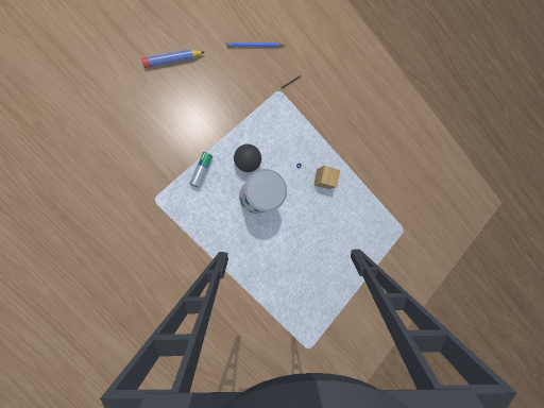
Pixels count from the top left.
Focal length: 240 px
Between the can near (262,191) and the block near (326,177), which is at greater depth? block
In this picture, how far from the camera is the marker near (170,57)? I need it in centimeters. 48
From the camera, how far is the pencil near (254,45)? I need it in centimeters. 53
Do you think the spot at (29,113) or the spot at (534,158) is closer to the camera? spot at (29,113)
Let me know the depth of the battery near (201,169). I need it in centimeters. 47
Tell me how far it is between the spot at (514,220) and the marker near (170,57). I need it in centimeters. 213
